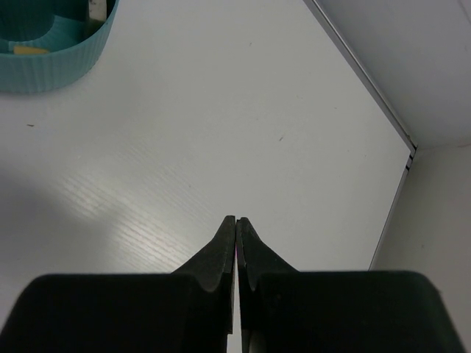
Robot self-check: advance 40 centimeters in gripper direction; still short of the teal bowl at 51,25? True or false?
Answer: False
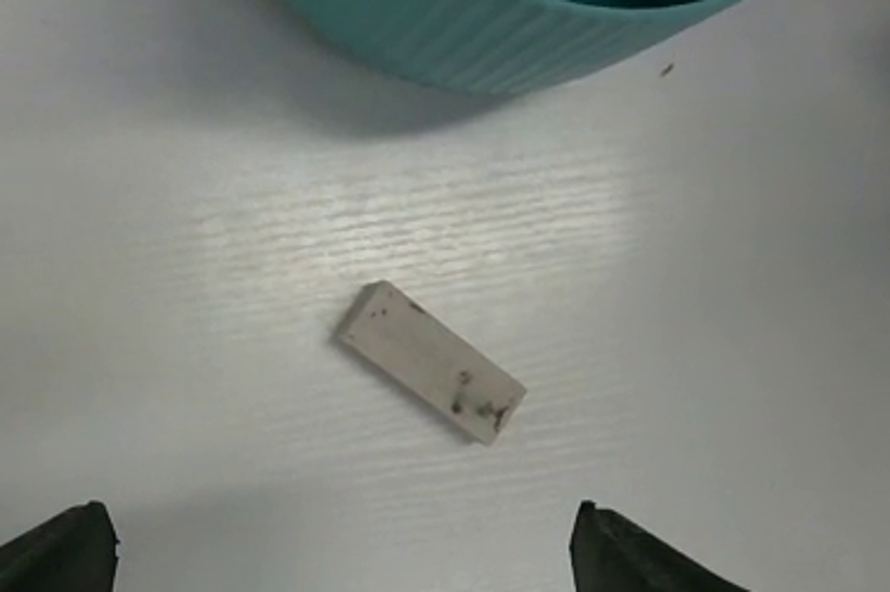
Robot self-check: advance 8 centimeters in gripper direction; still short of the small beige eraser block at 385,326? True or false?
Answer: True
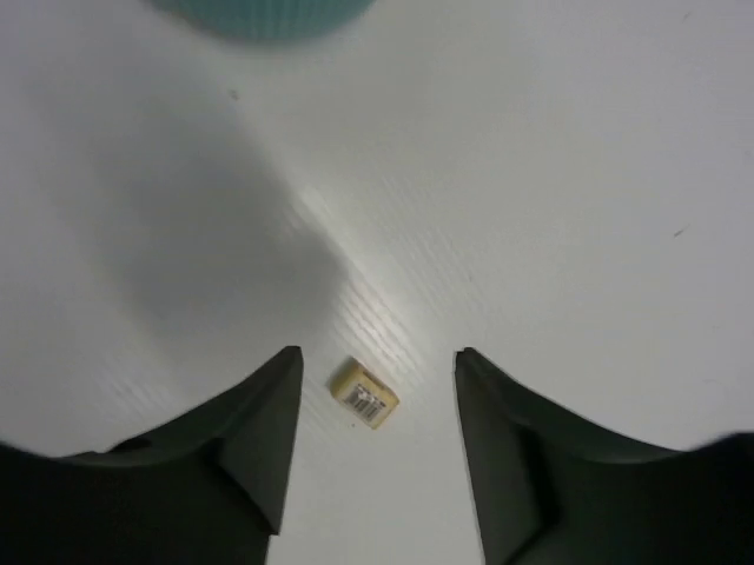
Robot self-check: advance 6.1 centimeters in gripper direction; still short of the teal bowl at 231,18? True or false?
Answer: True
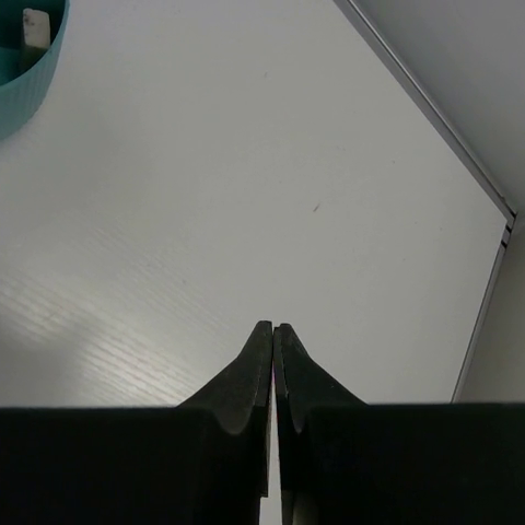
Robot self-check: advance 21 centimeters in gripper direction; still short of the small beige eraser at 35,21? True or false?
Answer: False
